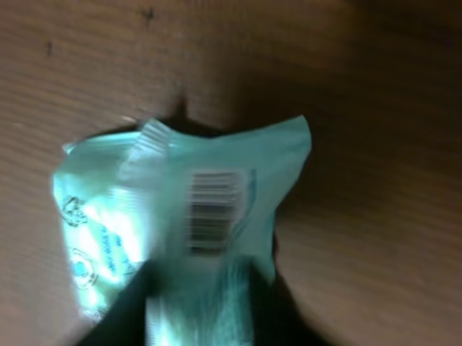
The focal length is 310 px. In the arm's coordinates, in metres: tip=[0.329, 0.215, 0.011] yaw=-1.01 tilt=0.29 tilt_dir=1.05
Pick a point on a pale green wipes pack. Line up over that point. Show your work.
Pale green wipes pack: at (167, 195)
Where the gripper would land: (188, 286)
Offset right in the picture ≈ -0.006 m
Offset up in the picture ≈ 0.028 m
Picture right, in the arm's axes = (cos(yaw), sin(yaw)) = (cos(-1.01), sin(-1.01)) = (0.532, -0.847)
Picture up, in the arm's axes = (-sin(yaw), cos(yaw)) = (0.847, 0.532)
Move = offset right · picture right + offset up · picture up = -0.006 · (0.532, -0.847) + 0.028 · (0.847, 0.532) = (0.021, 0.020) m
Goal = tip + move = (0.329, 0.215) + (0.021, 0.020) = (0.350, 0.235) m
Length of the move = √(0.021² + 0.020²) = 0.029 m
Lined up to begin with (within 0.02 m)? 0.029 ≥ 0.02, so no
